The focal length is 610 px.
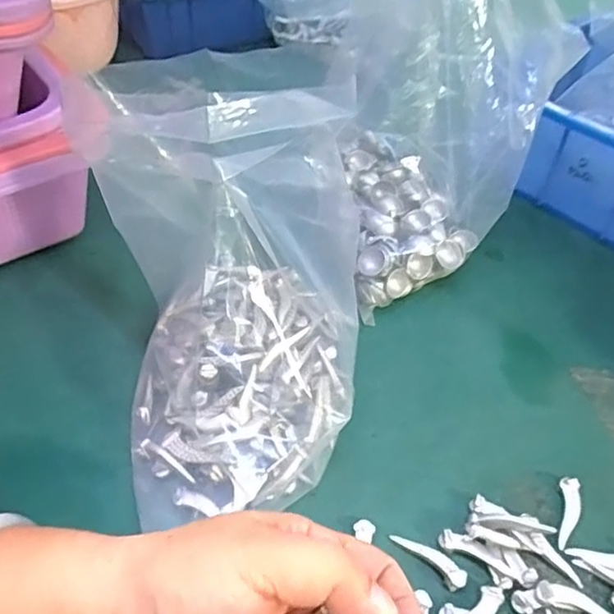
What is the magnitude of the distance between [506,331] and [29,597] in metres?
0.314

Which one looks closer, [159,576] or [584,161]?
[159,576]

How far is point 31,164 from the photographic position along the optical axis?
0.353 meters

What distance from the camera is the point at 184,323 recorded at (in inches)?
14.21

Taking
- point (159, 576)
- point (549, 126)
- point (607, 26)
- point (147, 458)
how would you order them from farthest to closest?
point (607, 26) → point (549, 126) → point (147, 458) → point (159, 576)

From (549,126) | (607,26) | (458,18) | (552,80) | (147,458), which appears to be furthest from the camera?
(607,26)

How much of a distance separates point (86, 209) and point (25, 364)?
0.394 ft

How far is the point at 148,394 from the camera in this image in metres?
0.343

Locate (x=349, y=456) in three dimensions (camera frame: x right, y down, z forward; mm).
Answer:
(23, 81, 330)

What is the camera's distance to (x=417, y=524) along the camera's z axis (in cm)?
30.7

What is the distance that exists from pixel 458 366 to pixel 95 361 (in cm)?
22.3

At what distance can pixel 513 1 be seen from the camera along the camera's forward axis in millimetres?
361

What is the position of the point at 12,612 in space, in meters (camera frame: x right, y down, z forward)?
(-0.100, 0.104, 0.206)

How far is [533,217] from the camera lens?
1.625 feet

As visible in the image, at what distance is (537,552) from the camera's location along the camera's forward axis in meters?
0.293

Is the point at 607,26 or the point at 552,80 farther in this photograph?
the point at 607,26

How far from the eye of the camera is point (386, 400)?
0.360m

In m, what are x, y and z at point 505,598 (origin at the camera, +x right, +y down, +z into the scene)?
(0.091, 0.134, 0.280)

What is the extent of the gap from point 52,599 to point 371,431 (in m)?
0.186

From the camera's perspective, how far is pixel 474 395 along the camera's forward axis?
14.50 inches

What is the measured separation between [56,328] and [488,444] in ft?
0.887

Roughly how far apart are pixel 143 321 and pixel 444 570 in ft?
0.750

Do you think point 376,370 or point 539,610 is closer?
point 539,610
